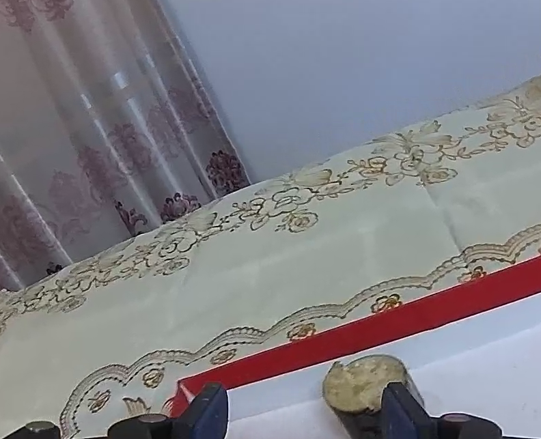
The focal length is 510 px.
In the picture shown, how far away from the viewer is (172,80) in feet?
3.990

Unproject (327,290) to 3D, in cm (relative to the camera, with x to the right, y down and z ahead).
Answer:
(3.7, 4.6, 32.6)

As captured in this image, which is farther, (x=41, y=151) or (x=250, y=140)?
(x=250, y=140)

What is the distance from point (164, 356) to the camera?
0.336 meters

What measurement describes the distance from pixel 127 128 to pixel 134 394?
0.900 meters

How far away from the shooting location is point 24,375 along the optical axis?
0.399 meters

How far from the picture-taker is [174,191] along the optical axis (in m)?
1.205

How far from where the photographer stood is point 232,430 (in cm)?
24.5

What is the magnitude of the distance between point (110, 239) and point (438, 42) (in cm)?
79.1

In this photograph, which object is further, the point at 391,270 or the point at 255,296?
the point at 255,296

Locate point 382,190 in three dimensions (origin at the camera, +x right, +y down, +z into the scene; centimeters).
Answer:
(9.1, -2.4, 41.1)

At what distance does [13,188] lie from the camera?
0.847 meters

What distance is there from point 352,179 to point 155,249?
20.6 cm

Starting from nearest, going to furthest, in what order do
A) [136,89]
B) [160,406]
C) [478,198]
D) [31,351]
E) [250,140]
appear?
[160,406] < [478,198] < [31,351] < [136,89] < [250,140]

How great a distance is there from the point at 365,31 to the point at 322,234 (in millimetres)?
782

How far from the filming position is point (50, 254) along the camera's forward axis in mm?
903

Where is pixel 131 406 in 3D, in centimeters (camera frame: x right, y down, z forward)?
(-9.0, 11.7, 30.2)

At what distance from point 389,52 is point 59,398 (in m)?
0.941

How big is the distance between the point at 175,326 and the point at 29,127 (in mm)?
703

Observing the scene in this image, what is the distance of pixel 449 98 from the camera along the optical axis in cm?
104.3

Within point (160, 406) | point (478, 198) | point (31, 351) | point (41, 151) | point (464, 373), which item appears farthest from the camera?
point (41, 151)

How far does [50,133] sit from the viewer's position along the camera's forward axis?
3.041 feet

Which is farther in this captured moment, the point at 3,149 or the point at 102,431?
the point at 3,149
